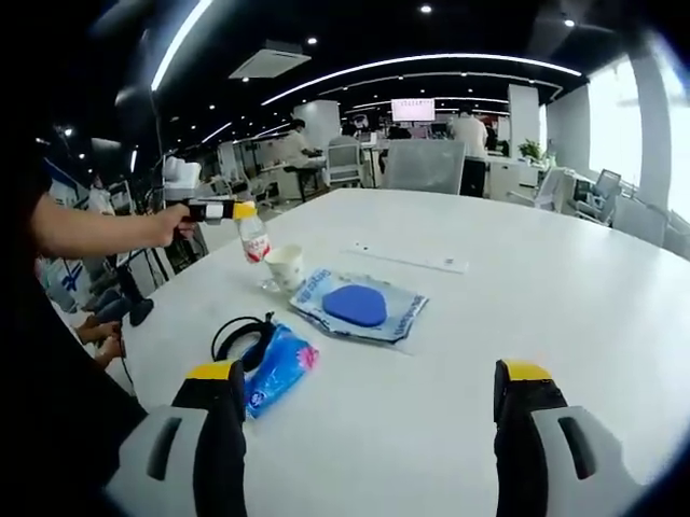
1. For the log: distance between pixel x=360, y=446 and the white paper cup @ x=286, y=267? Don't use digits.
thirty centimetres
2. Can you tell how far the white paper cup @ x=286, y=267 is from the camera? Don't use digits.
thirty-eight centimetres
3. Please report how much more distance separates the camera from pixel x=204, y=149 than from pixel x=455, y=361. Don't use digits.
three hundred ninety-five centimetres
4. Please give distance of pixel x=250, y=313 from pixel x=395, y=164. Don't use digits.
one hundred seven centimetres
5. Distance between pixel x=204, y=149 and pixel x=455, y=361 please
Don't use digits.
six hundred forty-nine centimetres
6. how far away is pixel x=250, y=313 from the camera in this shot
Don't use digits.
thirty-nine centimetres
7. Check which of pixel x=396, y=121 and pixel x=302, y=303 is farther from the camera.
pixel x=396, y=121
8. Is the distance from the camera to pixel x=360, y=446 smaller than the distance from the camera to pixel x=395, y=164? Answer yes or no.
yes
